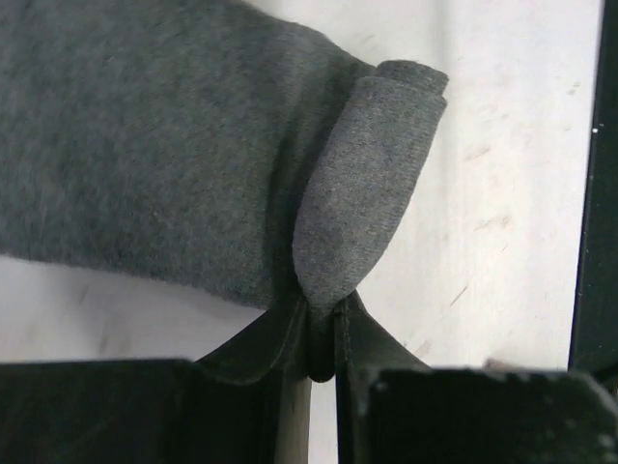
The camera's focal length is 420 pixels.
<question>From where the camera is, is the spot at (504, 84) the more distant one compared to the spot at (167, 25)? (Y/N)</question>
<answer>Y</answer>
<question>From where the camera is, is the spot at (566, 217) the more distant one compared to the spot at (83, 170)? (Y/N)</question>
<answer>Y</answer>
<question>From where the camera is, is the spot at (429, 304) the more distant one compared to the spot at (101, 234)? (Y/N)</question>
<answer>Y</answer>
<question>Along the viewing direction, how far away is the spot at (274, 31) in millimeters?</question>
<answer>The camera is 127 mm from the spot at (274, 31).</answer>
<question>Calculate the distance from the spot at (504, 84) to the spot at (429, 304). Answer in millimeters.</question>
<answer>approx 100 mm</answer>
